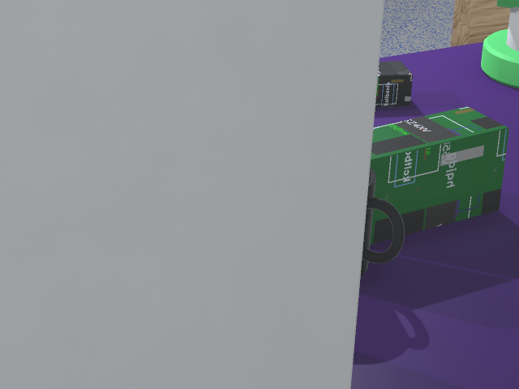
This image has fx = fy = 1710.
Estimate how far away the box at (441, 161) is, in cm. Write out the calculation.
Real span ≈ 10.4 cm
Endpoints: (431, 114), (454, 221)
Span in the image = √((454 - 431)² + (221 - 114)²) = 109 px
Depth = focal length × real span / span in the image = 1710 × 10.4 / 109 = 163.2 cm
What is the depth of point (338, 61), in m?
1.07
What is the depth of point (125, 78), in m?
1.00
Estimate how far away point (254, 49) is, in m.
1.04
